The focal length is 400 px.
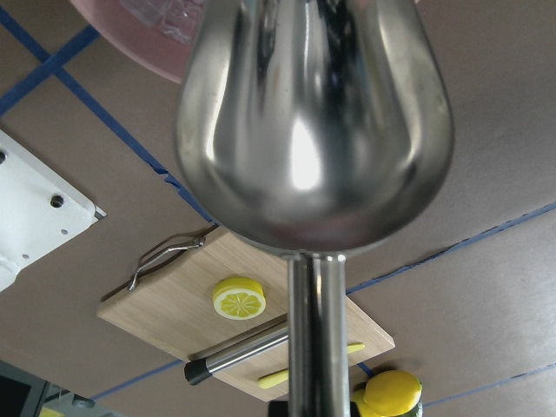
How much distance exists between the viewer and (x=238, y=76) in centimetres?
11.2

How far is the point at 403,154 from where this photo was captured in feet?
0.38

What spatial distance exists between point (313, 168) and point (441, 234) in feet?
1.27

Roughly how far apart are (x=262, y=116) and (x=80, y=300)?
1.525 feet

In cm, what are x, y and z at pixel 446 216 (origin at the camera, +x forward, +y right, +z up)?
(43.9, 18.3, -1.0)

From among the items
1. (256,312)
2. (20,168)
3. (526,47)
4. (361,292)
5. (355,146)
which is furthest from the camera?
(361,292)

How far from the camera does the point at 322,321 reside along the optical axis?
103 millimetres

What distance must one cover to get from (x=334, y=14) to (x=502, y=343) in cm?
67.0

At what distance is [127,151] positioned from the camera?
36.0 centimetres

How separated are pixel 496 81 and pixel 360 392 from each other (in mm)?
535

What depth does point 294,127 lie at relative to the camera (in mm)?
110

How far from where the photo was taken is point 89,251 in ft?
1.43

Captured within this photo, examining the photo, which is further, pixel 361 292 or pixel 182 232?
pixel 361 292

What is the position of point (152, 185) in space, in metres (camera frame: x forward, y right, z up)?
(0.386, -0.122, 0.021)

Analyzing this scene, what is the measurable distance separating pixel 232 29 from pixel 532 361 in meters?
0.77

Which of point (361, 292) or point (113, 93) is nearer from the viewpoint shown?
point (113, 93)

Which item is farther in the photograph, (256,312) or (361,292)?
(361,292)

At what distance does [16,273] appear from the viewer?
1.385 ft

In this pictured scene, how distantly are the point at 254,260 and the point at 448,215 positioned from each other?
217 millimetres

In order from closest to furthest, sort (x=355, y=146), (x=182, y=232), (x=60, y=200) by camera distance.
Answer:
(x=355, y=146) → (x=60, y=200) → (x=182, y=232)

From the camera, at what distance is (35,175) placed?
355 mm

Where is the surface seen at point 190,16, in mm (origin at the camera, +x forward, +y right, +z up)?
(237, -52, 113)

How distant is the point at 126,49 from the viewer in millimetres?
210
